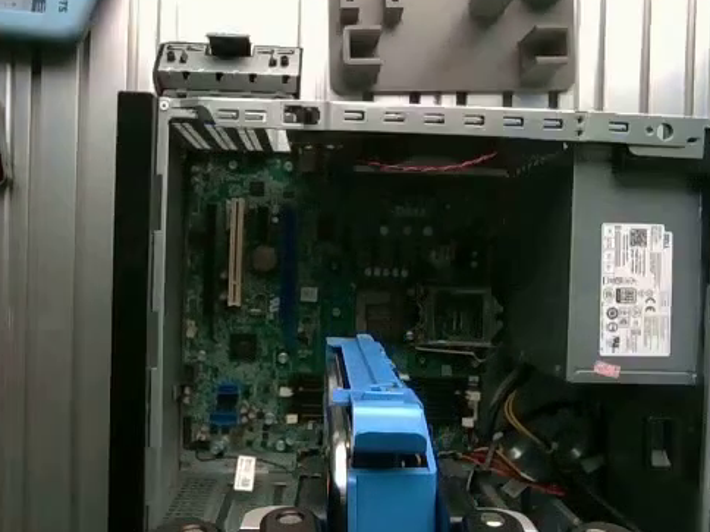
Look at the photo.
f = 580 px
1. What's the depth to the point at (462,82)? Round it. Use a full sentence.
The camera's distance to the point at (462,82) comes out to 0.49 m.
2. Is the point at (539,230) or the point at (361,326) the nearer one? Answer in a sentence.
For the point at (539,230) versus the point at (361,326), closer to the camera is the point at (539,230).
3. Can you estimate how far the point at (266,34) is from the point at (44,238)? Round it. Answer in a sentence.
Measured in 3D, the distance from the point at (44,238) to the point at (266,34) is 0.25 m.
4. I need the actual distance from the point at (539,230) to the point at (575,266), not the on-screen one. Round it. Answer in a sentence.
The Euclidean distance from the point at (539,230) to the point at (575,266) measures 0.06 m.
